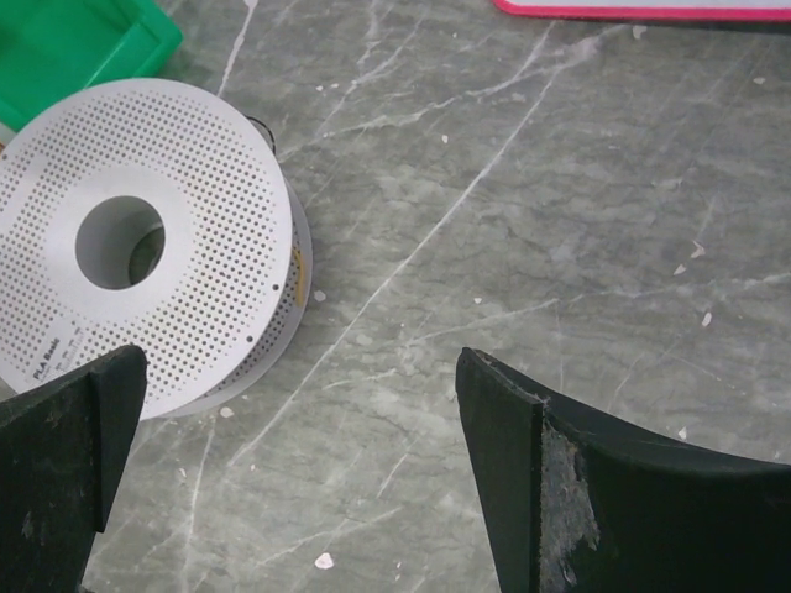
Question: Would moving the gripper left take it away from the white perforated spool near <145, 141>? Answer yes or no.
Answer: No

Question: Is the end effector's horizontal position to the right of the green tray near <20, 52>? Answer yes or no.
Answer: Yes

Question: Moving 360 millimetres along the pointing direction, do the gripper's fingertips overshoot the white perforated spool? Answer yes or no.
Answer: Yes

